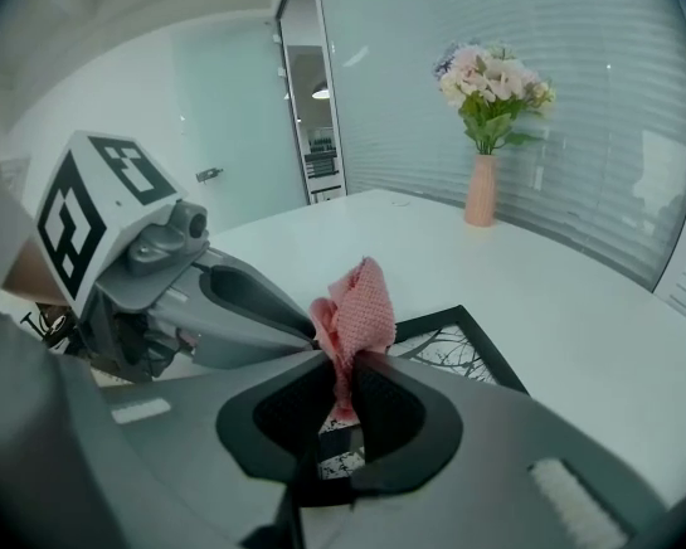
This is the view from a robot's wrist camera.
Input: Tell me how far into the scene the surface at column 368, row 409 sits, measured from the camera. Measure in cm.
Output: Roughly 8.8 cm.
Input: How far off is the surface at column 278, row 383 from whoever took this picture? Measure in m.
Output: Looks like 0.068 m.
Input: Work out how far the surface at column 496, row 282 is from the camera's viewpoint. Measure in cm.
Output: 18.6 cm from the camera.
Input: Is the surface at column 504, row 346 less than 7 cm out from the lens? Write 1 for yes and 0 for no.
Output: 0
